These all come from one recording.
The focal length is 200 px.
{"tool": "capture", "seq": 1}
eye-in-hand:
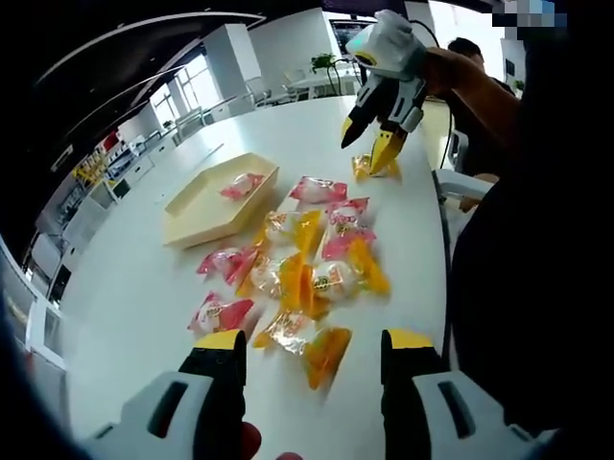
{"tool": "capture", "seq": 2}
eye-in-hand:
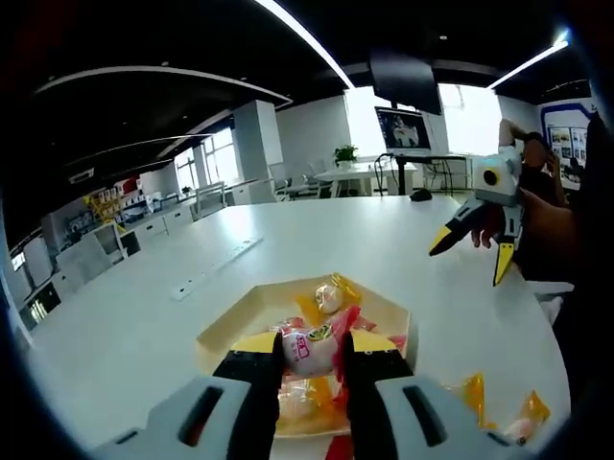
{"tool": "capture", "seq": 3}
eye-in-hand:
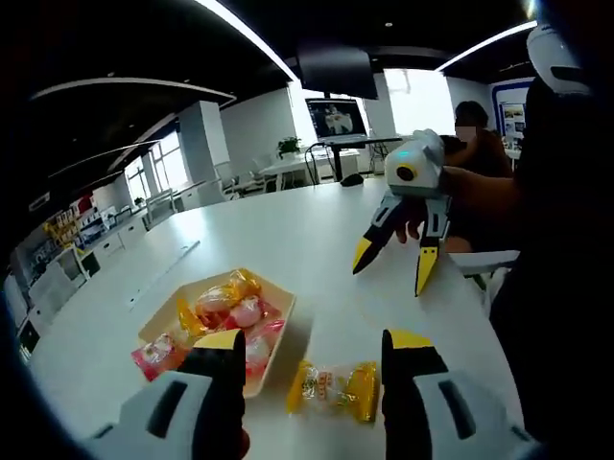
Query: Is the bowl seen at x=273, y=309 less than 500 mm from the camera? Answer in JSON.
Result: {"value": true}
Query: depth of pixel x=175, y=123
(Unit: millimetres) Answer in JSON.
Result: {"value_mm": 3574}
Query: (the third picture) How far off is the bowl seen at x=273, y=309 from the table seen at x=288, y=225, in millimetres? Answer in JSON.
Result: {"value_mm": 288}
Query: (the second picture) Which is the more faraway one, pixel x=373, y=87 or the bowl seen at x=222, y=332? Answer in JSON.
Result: {"value": "pixel x=373, y=87"}
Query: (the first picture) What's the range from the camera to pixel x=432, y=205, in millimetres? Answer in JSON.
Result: {"value_mm": 205}
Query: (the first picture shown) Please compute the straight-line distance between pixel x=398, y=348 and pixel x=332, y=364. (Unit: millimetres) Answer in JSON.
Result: {"value_mm": 60}
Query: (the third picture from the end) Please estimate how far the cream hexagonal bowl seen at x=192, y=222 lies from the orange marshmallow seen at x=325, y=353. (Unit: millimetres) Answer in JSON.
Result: {"value_mm": 270}
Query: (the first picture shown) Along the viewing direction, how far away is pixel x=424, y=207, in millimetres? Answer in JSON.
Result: {"value_mm": 206}
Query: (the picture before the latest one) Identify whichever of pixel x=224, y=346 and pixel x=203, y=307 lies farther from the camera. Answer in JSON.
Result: {"value": "pixel x=203, y=307"}
